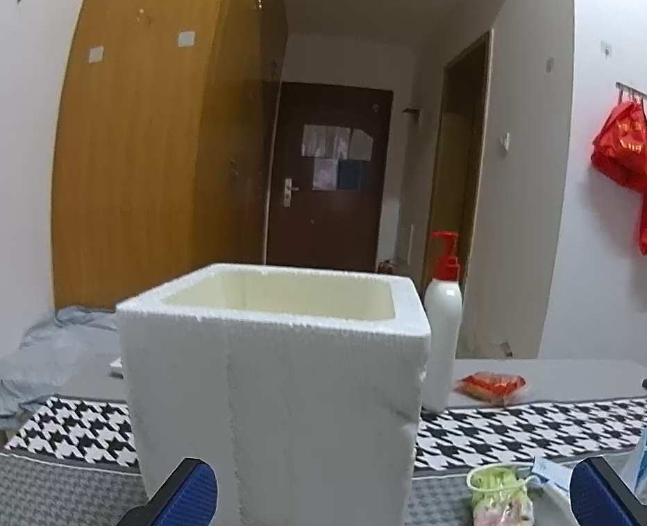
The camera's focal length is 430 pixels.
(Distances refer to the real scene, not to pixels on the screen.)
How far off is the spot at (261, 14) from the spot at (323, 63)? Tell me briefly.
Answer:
~1.75 meters
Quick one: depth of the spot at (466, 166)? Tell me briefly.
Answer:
Roughly 2.79 meters.
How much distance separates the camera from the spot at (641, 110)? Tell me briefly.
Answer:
Around 1.22 meters.
